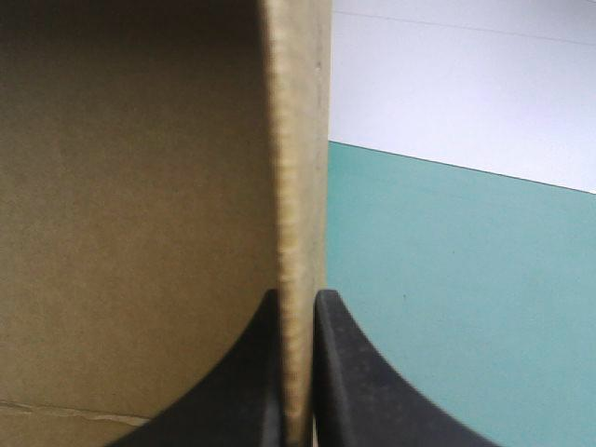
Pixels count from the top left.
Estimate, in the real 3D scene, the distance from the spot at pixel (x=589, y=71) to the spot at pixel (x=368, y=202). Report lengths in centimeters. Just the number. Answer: 34.1
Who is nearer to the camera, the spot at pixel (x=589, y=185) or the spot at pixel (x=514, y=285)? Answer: spot at pixel (x=514, y=285)
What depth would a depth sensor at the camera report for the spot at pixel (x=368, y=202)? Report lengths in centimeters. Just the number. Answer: 59.7
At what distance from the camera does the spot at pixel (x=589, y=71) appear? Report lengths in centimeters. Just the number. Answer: 61.3
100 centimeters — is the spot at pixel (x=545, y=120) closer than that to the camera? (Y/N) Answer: Y
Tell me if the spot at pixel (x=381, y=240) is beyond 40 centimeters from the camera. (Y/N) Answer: Y
